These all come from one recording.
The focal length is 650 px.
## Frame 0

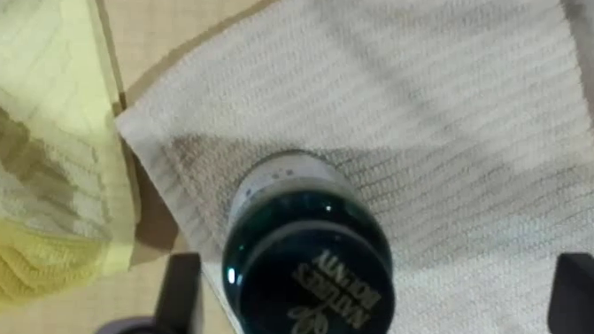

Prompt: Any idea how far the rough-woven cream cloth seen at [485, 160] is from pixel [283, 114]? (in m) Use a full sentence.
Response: Going straight from the rough-woven cream cloth seen at [485, 160] to pixel [283, 114] covers 0.082 m.

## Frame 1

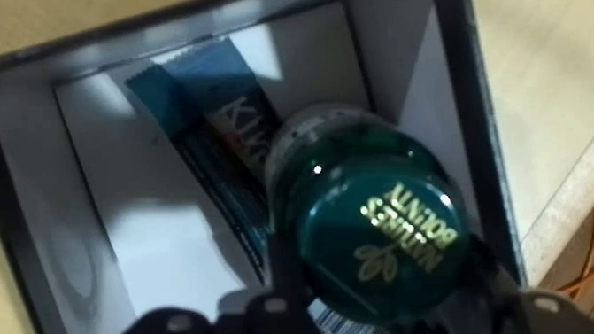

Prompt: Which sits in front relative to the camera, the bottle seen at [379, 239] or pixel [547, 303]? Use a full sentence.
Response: Of the bottle seen at [379, 239] and pixel [547, 303], the camera is closer to pixel [547, 303].

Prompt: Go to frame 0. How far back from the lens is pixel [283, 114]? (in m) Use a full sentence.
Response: Relative to the camera, pixel [283, 114] sits at a depth of 0.254 m.

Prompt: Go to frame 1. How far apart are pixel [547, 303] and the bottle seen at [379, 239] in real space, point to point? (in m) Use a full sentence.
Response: The direct distance between pixel [547, 303] and the bottle seen at [379, 239] works out to 0.039 m.

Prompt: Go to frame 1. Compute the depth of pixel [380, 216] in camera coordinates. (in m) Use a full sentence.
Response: From the lens, pixel [380, 216] is about 0.153 m away.

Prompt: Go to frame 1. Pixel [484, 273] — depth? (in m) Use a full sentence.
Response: The depth of pixel [484, 273] is 0.146 m.

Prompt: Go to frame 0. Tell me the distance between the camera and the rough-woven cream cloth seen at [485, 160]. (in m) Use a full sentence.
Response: The camera sees the rough-woven cream cloth seen at [485, 160] at a depth of 0.264 m.

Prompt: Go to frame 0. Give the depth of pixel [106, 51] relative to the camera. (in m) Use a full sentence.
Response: By my estimate, pixel [106, 51] is 0.250 m from the camera.

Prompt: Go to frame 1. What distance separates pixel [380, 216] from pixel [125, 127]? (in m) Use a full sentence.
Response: Pixel [125, 127] lies at a distance from pixel [380, 216] of about 0.131 m.

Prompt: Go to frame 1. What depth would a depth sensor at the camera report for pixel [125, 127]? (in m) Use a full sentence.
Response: From the lens, pixel [125, 127] is about 0.248 m away.

